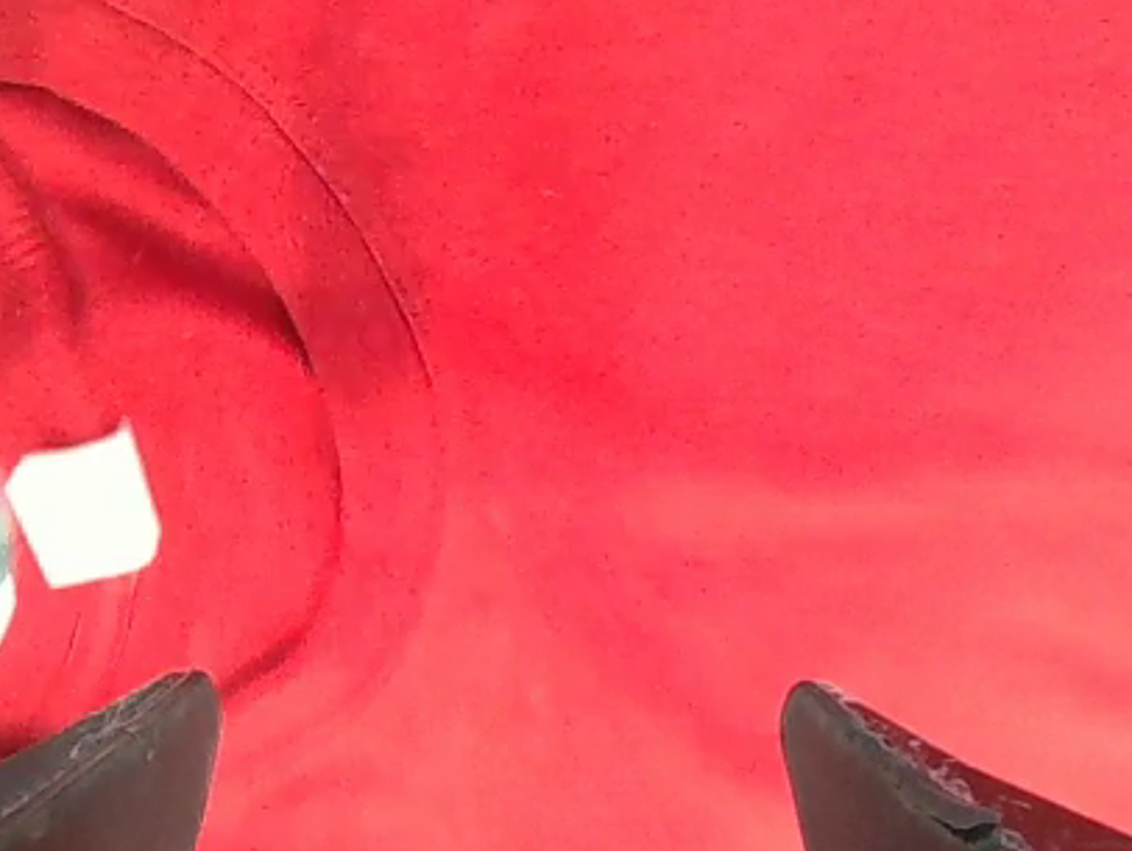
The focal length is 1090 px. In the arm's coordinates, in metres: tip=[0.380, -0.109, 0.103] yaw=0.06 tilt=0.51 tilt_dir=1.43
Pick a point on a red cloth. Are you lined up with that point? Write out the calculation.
Red cloth: pixel (634, 311)
Where the gripper would land: (456, 515)
Gap right in the picture ≈ 0.035 m
Gap up in the picture ≈ 0.043 m
Picture right, in the arm's axes = (cos(yaw), sin(yaw)) = (cos(0.06), sin(0.06)) = (0.998, 0.060)
Picture up, in the arm's axes = (-sin(yaw), cos(yaw)) = (-0.060, 0.998)
Move = gap right × picture right + gap up × picture up = 0.035 × (0.998, 0.060) + 0.043 × (-0.060, 0.998) = (0.032, 0.045) m
Goal = tip + move = (0.380, -0.109) + (0.032, 0.045) = (0.412, -0.064) m
Distance to move = √(0.032² + 0.045²) = 0.055 m
Lined up (within 0.02 m)? 0.055 ≥ 0.02, so no
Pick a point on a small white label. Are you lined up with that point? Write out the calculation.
Small white label: pixel (82, 506)
Where the gripper would land: (456, 515)
Gap right in the picture ≈ -0.072 m
Gap up in the picture ≈ 0.007 m
Picture right, in the arm's axes = (cos(yaw), sin(yaw)) = (cos(0.06), sin(0.06)) = (0.998, 0.060)
Picture up, in the arm's axes = (-sin(yaw), cos(yaw)) = (-0.060, 0.998)
Move = gap right × picture right + gap up × picture up = -0.072 × (0.998, 0.060) + 0.007 × (-0.060, 0.998) = (-0.072, 0.003) m
Goal = tip + move = (0.380, -0.109) + (-0.072, 0.003) = (0.308, -0.106) m
Distance to move = √((-0.072)² + 0.003²) = 0.072 m
Lined up (within 0.02 m)? 0.072 ≥ 0.02, so no
